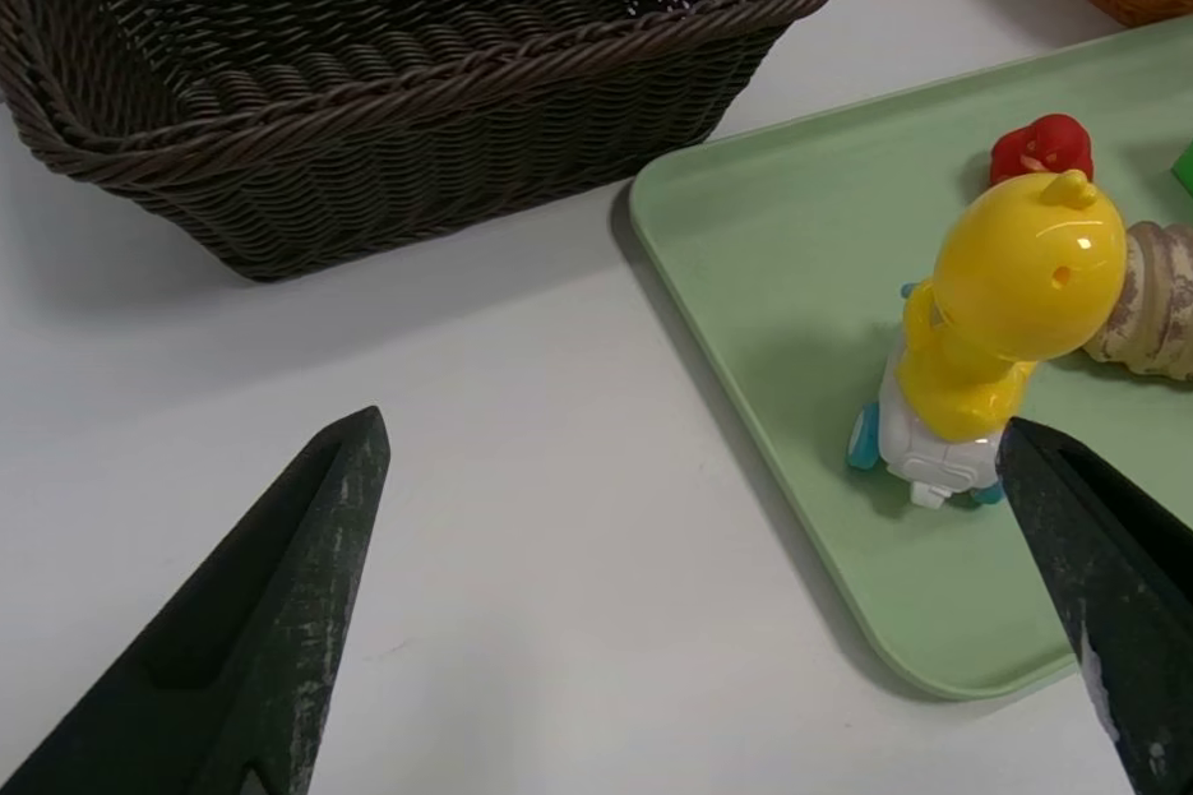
Along the camera's viewing axis, the dark basket at 324,129 is 10 inches out.
Measured along its longest side, the yellow duck at 1011,308 is about 3 inches.
The yellow duck at 1011,308 lies at roughly 9 inches from the camera.
In reality, the yellow duck at 1011,308 is 2 inches wide.
The estimated distance from the dark basket at 324,129 to the yellow duck at 1011,308 is 8 inches.
